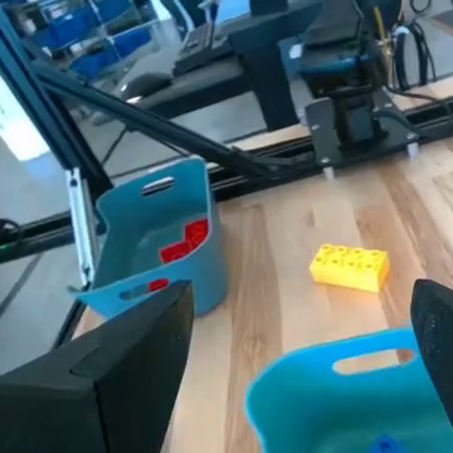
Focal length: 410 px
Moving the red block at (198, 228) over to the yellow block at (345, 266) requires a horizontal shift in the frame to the right.
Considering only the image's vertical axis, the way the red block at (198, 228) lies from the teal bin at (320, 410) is up.
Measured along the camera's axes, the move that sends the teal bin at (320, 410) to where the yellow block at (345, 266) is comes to 3.7 centimeters right, 7.9 centimeters up and 11.2 centimeters forward.
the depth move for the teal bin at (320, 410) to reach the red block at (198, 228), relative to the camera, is farther
